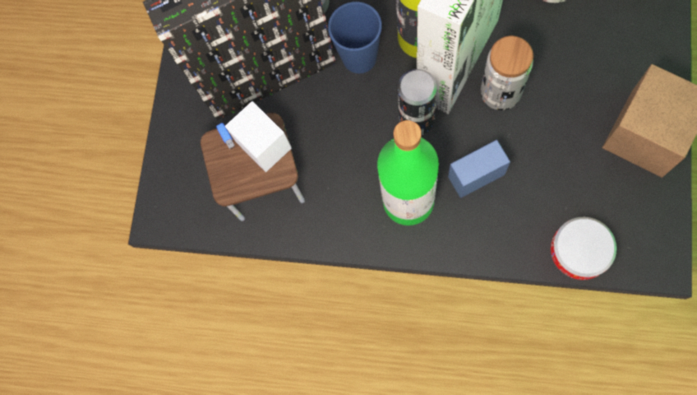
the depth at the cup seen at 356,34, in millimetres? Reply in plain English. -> By my estimate, the cup seen at 356,34 is 1173 millimeters from the camera.
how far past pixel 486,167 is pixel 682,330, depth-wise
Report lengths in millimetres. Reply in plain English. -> Along the optical axis, pixel 682,330 is offset behind pixel 486,167 by 603 millimeters.
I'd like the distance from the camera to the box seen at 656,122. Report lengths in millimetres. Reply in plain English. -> The distance from the camera to the box seen at 656,122 is 1028 millimeters.
